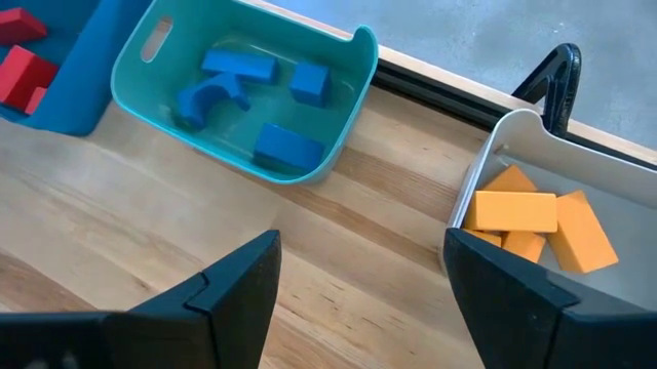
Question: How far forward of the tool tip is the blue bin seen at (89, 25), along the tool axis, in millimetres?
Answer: 246 millimetres.

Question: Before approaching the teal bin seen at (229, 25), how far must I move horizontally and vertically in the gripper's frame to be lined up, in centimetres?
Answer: 12.2 centimetres left, 9.2 centimetres up.

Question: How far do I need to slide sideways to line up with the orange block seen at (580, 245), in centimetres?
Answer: 18.4 centimetres right.

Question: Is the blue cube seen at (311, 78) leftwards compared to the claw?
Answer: Yes.

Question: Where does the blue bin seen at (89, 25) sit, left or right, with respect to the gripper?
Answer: Left.

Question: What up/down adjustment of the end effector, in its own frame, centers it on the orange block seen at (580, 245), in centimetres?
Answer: 8.0 centimetres down.

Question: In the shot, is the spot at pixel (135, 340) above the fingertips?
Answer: No.

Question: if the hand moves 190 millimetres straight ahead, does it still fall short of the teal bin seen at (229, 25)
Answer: Yes.

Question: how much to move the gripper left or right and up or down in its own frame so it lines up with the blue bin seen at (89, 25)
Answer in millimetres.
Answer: 241 millimetres left, 89 millimetres up.

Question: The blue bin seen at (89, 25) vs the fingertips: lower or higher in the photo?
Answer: Higher.

